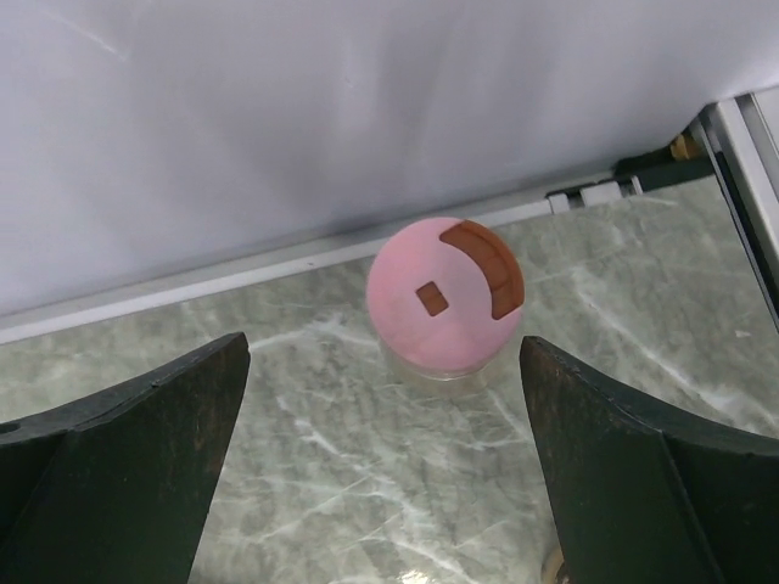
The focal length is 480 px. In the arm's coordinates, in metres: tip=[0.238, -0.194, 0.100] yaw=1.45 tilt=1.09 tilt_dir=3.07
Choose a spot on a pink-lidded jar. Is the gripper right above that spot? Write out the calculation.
Pink-lidded jar: pixel (444, 298)
Where the gripper would land: (381, 348)
Offset right in the image ≈ 0.021 m
Offset up in the image ≈ 0.014 m
Image right, in the arm's axes = (cos(yaw), sin(yaw)) = (cos(1.45), sin(1.45)) = (0.121, 0.993)
Image up, in the arm's axes = (-sin(yaw), cos(yaw)) = (-0.993, 0.121)
Move = offset right * image right + offset up * image up = 0.021 * (0.121, 0.993) + 0.014 * (-0.993, 0.121) = (-0.011, 0.023) m
Target = tip + move = (0.238, -0.194) + (-0.011, 0.023) = (0.227, -0.171) m
Distance to move = sqrt((-0.011)^2 + 0.023^2) = 0.025 m
Lined up (within 0.02 m)? 0.025 >= 0.02, so no
